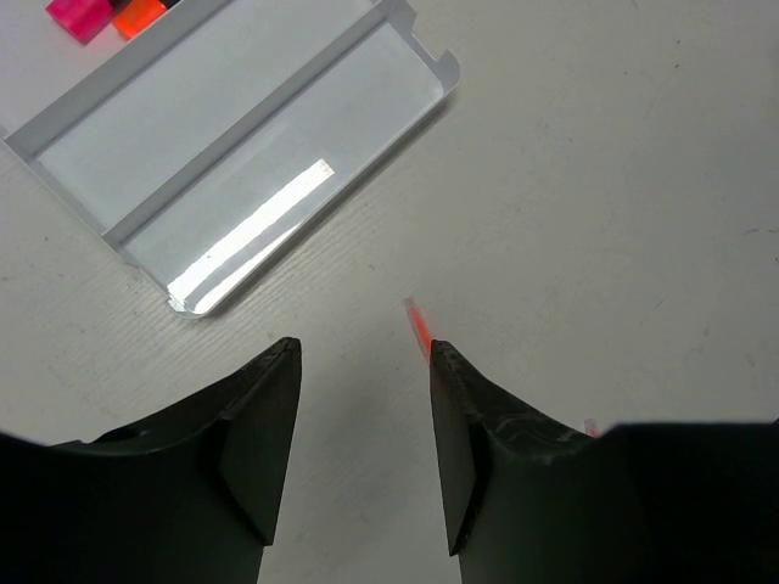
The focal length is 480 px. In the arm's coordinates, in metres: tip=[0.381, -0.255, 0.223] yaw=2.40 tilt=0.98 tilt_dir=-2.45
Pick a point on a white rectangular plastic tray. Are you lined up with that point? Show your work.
White rectangular plastic tray: at (214, 134)
Where the gripper would land if it went straight down: (317, 340)
Error right in the image ≈ -0.076 m
Error up in the image ≈ 0.147 m
Image right, in the arm's axes = (cos(yaw), sin(yaw)) = (cos(2.40), sin(2.40)) = (-0.737, 0.675)
Image up, in the arm's axes = (-sin(yaw), cos(yaw)) = (-0.675, -0.737)
Move = error right * image right + error up * image up = -0.076 * (-0.737, 0.675) + 0.147 * (-0.675, -0.737) = (-0.043, -0.160) m
Goal = tip + move = (0.381, -0.255) + (-0.043, -0.160) = (0.338, -0.415) m
Distance to move = sqrt((-0.043)^2 + (-0.160)^2) = 0.166 m
Lined up (within 0.02 m)? 0.166 >= 0.02, so no
